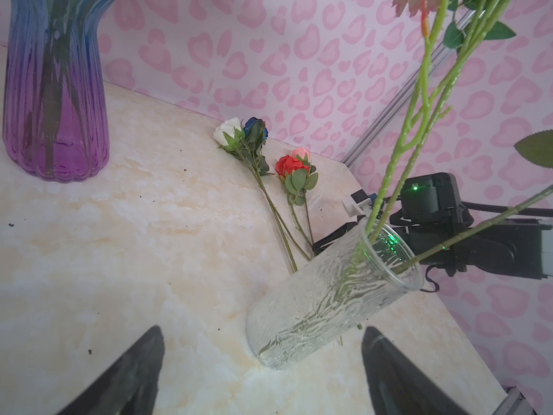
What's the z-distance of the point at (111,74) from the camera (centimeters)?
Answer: ~48.2 cm
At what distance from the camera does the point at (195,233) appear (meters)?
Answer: ~0.347 m
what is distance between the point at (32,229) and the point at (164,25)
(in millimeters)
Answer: ~436 mm
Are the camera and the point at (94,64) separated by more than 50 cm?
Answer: no
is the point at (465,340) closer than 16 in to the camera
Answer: no
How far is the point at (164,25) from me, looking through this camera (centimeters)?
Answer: ~46.1 cm
